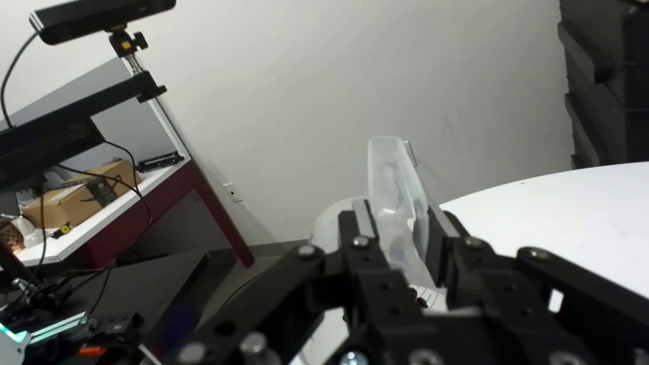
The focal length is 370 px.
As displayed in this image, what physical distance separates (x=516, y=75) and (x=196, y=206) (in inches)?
65.52

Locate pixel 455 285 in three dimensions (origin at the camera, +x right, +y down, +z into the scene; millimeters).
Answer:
(43, 33, 122)

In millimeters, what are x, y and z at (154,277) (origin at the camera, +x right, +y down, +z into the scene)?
(-258, 145, 569)

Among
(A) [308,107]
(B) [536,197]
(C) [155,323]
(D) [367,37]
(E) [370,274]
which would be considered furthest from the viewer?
(A) [308,107]

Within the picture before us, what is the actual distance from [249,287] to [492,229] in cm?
47.5

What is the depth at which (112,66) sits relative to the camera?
1.632 meters

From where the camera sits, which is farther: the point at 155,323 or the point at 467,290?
the point at 155,323

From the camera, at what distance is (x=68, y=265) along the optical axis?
1.270 metres

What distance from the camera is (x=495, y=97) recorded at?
1293mm

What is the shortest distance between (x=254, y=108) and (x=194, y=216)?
2.768ft

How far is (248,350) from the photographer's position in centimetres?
8.3

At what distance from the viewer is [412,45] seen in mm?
1282

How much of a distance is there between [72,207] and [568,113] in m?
1.831

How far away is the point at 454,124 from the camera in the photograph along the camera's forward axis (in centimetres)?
138.8

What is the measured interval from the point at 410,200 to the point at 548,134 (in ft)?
4.508

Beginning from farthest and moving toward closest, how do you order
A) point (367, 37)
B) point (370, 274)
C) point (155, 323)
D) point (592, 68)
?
point (367, 37)
point (592, 68)
point (155, 323)
point (370, 274)

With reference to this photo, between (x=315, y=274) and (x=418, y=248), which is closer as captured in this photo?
(x=315, y=274)

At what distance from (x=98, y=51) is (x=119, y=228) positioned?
82.3 cm

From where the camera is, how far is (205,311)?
187.2 cm

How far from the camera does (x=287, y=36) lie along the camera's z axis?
140.1 cm

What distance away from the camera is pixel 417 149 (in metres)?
1.490

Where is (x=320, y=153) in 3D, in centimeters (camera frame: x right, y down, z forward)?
(-1.7, -12.9, 164.5)

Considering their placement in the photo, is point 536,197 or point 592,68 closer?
point 536,197
